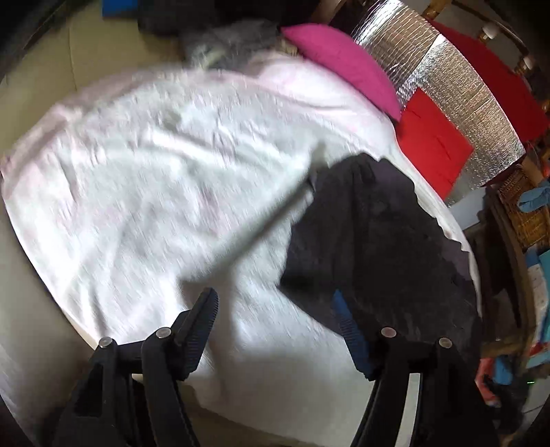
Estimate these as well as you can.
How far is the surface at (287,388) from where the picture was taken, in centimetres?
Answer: 16.4 centimetres.
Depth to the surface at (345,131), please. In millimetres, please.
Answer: 457 millimetres.
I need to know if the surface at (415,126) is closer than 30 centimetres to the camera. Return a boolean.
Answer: False
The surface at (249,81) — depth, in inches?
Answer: 15.8 inches.
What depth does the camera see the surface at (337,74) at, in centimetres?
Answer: 44.0 centimetres.
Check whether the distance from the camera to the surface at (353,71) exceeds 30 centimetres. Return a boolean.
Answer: True
